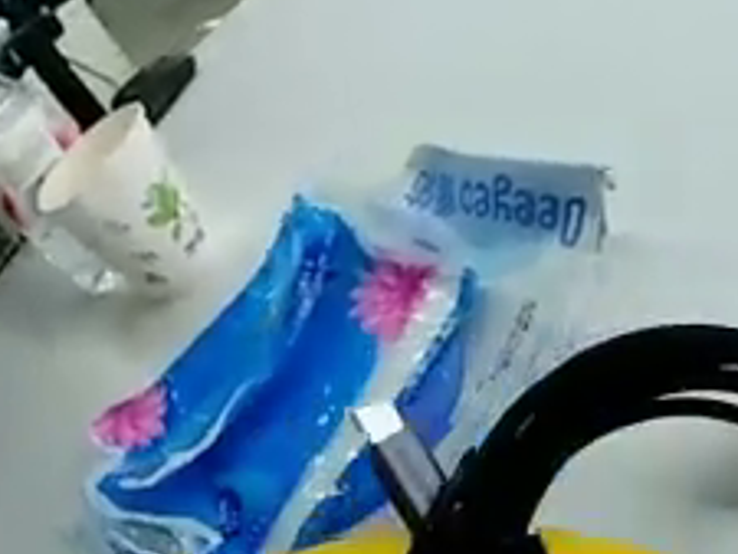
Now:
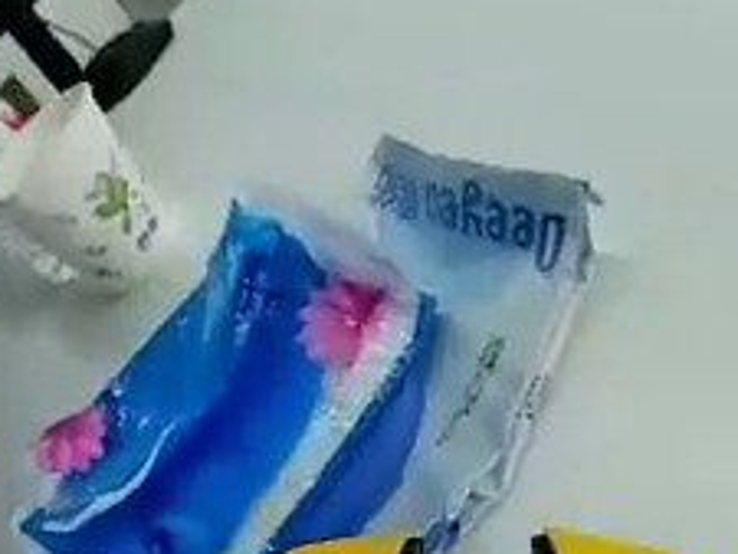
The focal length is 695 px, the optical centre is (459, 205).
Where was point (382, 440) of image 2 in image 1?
[430, 394]
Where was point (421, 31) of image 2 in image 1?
[440, 59]
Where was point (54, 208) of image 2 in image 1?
[109, 214]
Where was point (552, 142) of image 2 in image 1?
[566, 147]
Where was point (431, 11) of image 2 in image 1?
[448, 41]
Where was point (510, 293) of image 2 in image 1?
[539, 265]
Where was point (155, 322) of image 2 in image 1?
[212, 312]
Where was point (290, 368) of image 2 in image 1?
[347, 338]
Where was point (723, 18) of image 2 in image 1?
[711, 37]
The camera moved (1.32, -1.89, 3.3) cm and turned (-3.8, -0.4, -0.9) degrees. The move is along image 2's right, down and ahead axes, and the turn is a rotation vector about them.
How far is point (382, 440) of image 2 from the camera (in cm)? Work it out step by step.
In image 1: (430, 394)
Lens distortion: too large to triangulate
Estimated depth ≈ 17.5 cm
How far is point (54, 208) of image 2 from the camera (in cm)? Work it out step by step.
In image 1: (109, 214)
Lens distortion: too large to triangulate
Estimated depth ≈ 25.5 cm
